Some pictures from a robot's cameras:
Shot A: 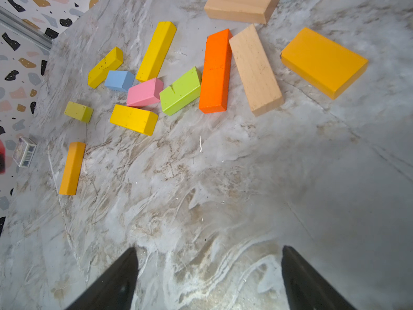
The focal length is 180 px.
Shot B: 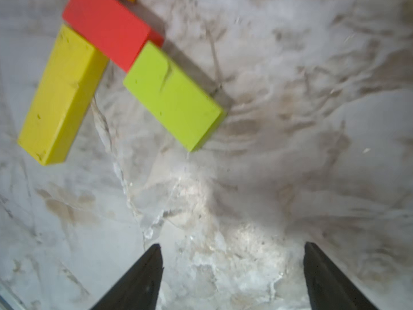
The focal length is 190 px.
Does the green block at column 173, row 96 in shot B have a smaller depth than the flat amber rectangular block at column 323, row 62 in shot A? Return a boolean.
true
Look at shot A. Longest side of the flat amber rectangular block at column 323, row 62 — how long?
6.1 centimeters
